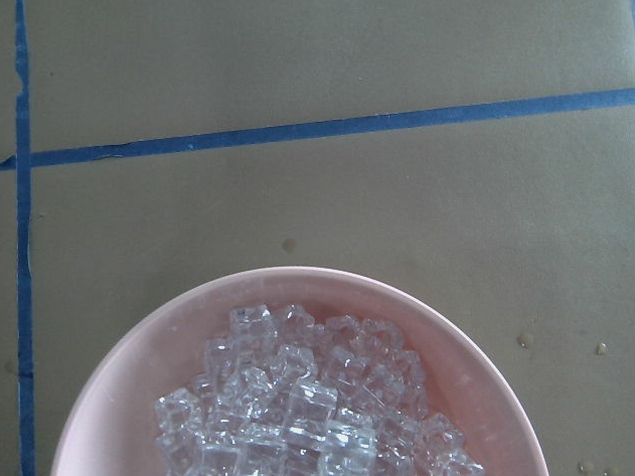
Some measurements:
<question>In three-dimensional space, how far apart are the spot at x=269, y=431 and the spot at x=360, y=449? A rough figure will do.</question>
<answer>0.05 metres</answer>
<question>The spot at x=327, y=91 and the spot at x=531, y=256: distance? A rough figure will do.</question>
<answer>0.16 metres</answer>
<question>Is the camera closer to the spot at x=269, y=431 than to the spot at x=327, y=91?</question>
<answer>yes</answer>
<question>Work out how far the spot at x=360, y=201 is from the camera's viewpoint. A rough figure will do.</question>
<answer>0.29 metres</answer>
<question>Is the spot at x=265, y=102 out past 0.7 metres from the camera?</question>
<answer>no</answer>
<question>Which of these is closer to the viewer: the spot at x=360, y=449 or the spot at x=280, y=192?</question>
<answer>the spot at x=360, y=449</answer>
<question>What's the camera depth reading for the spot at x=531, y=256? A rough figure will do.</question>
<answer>0.28 metres</answer>
